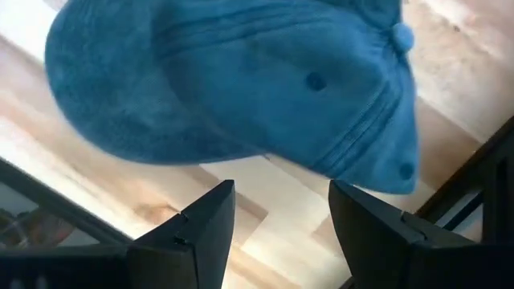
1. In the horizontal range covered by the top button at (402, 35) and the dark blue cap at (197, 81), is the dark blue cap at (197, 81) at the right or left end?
left
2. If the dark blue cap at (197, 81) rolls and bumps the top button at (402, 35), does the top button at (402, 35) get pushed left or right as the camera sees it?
right
